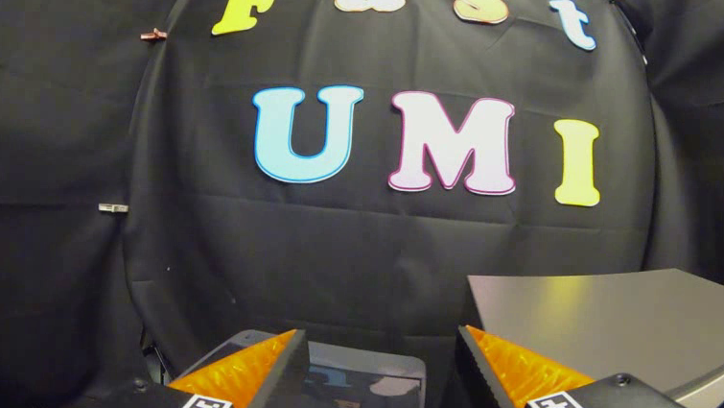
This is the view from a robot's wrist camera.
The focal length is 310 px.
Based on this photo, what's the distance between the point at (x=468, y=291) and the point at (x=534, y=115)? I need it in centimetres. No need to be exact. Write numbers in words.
Seventy-two centimetres.

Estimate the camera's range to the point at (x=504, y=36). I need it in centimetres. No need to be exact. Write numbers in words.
Eighty centimetres.

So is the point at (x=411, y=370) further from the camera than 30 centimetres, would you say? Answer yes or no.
Yes.

